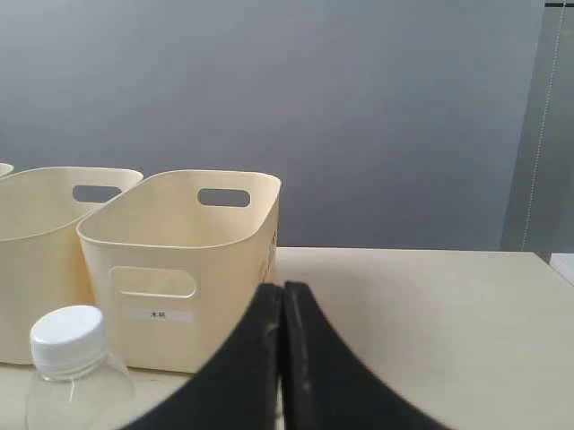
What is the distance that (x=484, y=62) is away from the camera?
2.875 feet

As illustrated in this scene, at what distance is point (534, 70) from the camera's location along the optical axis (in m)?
0.87

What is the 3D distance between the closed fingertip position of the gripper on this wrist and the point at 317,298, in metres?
0.46

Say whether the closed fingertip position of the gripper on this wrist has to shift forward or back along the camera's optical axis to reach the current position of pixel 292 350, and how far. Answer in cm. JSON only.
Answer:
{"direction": "back", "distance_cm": 3.3}

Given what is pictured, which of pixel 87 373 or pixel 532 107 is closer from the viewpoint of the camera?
pixel 87 373

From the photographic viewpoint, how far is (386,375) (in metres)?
0.43

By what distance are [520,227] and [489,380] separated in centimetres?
65.1

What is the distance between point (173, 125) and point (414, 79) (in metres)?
0.51

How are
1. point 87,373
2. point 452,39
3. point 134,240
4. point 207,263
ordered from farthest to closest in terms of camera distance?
point 452,39, point 134,240, point 207,263, point 87,373

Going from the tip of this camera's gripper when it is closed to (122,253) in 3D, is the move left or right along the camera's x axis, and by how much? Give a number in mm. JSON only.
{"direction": "left", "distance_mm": 141}

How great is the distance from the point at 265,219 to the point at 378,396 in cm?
37.4

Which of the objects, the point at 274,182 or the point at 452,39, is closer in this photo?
the point at 274,182

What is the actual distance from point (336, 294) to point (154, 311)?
0.25 m

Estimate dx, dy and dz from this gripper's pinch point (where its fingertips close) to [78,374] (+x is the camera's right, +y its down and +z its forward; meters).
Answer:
(-0.112, 0.065, 0.122)

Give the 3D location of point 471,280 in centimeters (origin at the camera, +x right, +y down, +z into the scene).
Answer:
(25.5, 11.7, 61.2)

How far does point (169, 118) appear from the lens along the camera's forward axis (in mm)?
949

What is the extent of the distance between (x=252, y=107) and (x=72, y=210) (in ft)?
1.41

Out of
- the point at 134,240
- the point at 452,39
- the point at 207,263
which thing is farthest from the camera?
the point at 452,39

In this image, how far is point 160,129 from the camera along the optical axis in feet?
3.15

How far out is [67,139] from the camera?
0.98m

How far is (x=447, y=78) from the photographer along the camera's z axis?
2.921 feet

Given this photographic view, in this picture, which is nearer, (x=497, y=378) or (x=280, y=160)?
(x=497, y=378)

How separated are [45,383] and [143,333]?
0.18 m

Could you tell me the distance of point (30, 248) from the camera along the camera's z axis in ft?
1.32

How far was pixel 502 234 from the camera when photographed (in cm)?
99.7

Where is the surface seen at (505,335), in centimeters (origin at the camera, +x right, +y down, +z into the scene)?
(24.4, 15.5, 49.7)

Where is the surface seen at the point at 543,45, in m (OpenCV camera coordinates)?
(0.495, -0.290, 0.856)
